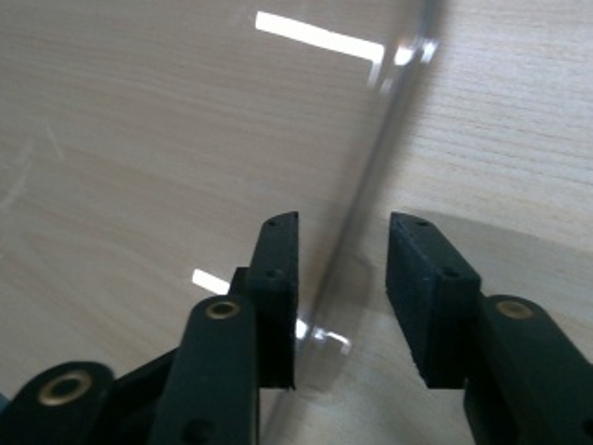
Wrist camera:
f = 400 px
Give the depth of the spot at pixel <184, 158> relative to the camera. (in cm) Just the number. 14.4
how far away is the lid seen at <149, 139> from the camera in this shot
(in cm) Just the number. 15.2
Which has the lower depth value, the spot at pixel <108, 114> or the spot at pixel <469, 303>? spot at pixel <469, 303>
